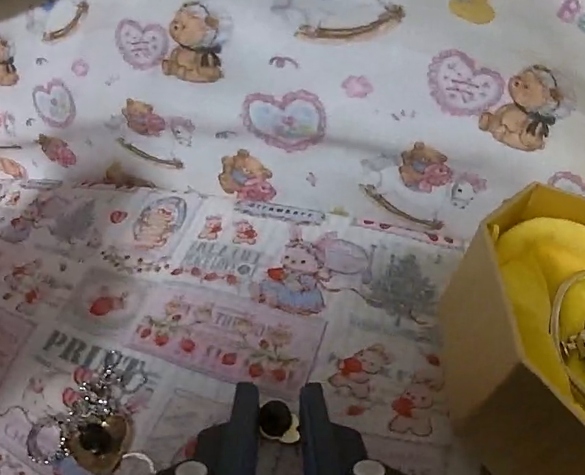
Along the camera's viewing axis, point 296,120 is 16 cm out.
When point 306,89 and point 448,381 are compared by camera distance, the farther is point 306,89.
The camera sees point 75,116 at a depth of 19 cm.
